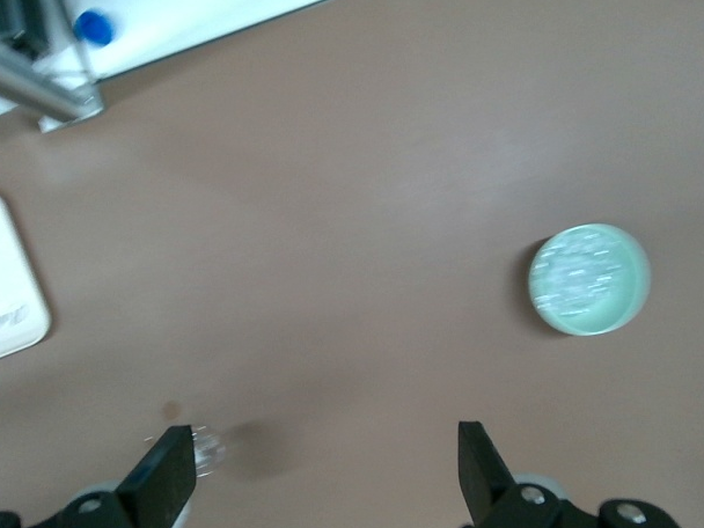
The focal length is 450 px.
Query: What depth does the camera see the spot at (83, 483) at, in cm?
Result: It's about 62.0 cm away.
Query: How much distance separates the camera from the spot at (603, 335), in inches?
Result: I'd estimate 23.1 in.
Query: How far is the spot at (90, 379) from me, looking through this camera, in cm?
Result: Somewhere near 61.4 cm.
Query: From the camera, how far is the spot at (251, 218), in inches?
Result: Approximately 23.6 in.
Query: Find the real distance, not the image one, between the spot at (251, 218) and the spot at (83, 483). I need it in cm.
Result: approx 43.9 cm
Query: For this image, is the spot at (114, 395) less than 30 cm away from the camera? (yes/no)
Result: No
